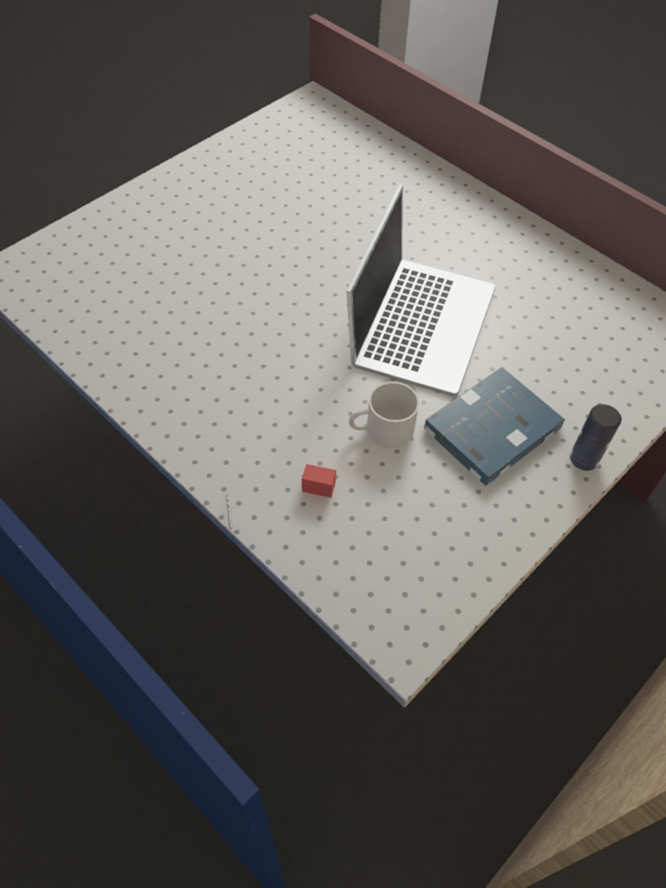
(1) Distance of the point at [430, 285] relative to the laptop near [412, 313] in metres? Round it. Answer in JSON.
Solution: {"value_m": 0.1}
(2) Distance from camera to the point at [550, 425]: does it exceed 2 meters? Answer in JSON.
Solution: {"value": false}
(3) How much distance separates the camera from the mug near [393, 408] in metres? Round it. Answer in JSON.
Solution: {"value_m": 1.5}
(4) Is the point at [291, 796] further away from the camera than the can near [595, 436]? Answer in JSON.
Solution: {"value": true}
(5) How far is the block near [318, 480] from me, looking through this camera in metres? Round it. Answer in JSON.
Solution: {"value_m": 1.4}
